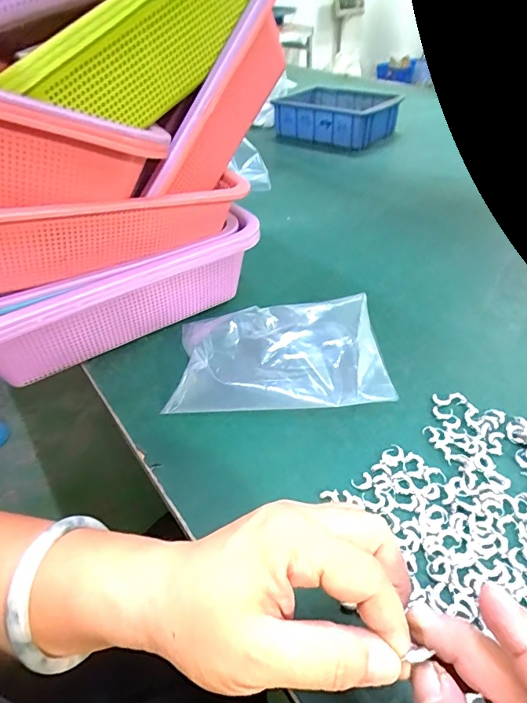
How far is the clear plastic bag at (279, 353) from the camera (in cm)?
40.8
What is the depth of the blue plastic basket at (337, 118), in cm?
101.1
